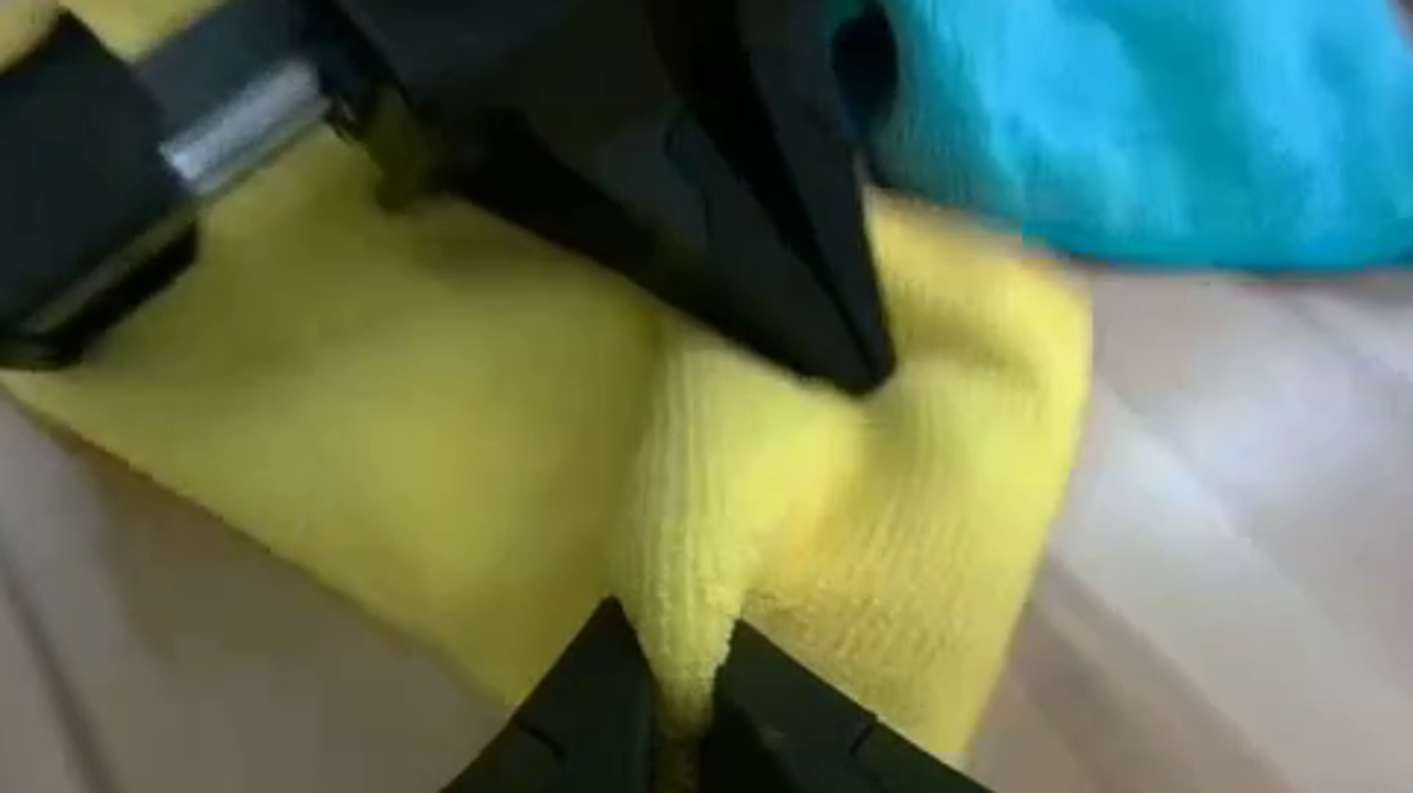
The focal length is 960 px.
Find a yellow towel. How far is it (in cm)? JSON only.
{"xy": [400, 389], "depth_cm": 13.0}
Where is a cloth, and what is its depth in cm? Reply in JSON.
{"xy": [1182, 110], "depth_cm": 20.5}
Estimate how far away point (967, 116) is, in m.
0.182
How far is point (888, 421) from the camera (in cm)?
15.0
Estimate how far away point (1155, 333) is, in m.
0.187
